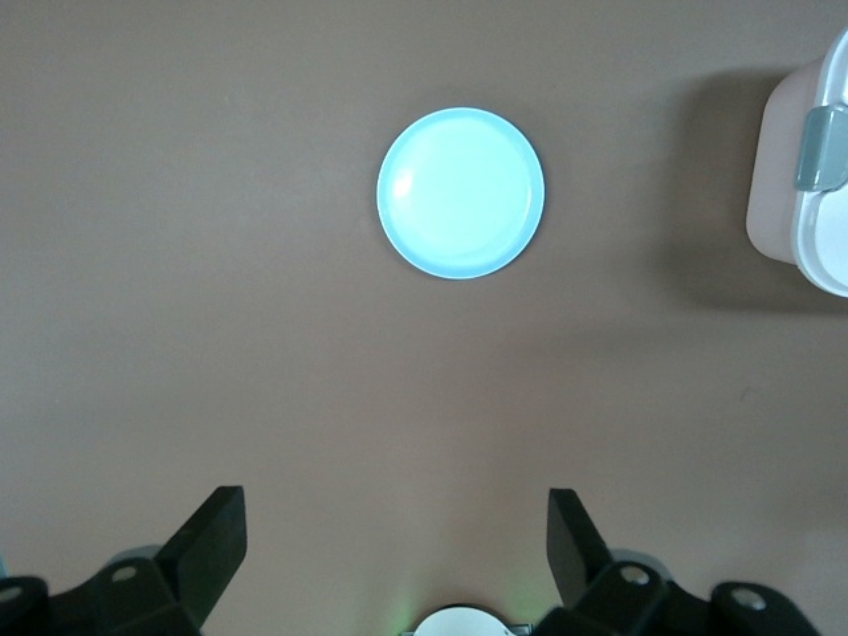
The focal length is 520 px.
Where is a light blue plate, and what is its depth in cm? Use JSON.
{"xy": [460, 184], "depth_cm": 57.9}
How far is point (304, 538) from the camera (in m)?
0.70
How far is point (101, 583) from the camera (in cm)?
10.2
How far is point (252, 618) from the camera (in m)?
0.74
